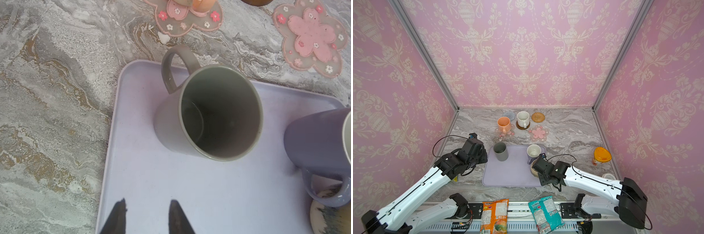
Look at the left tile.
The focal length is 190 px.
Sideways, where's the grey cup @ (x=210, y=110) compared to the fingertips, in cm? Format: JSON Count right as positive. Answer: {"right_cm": 8.6}
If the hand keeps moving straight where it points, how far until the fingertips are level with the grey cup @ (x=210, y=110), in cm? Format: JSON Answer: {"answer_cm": 16.1}
